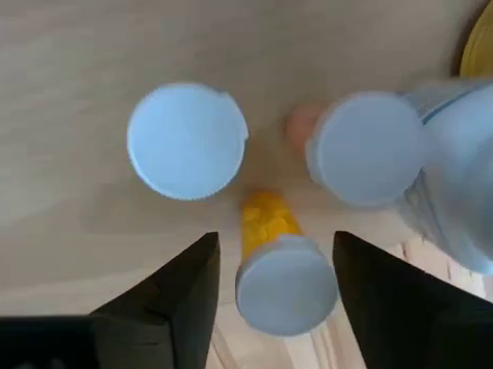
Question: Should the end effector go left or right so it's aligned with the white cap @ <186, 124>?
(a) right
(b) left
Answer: (b)

